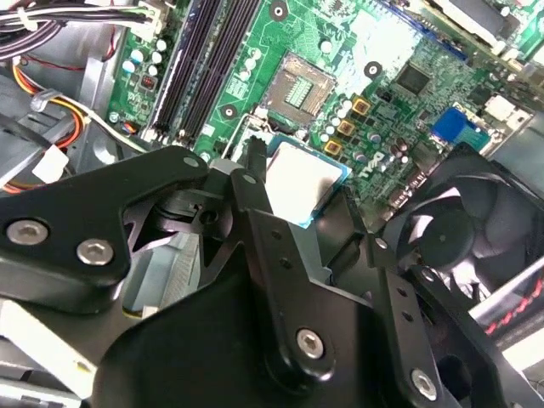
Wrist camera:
Is the point at (527, 359) or is the point at (73, 179) the farther one from the camera?
The point at (527, 359)
How far away does the point at (344, 25) sit from the point where this was shot? [inches] A rough figure will do.
9 inches
Out of the point at (39, 315) and the point at (480, 346), which is closer in?
The point at (39, 315)
If I drew a straight line from the point at (181, 336) to the point at (39, 315), how long would it be? [inches] A rough figure will do.
1 inch
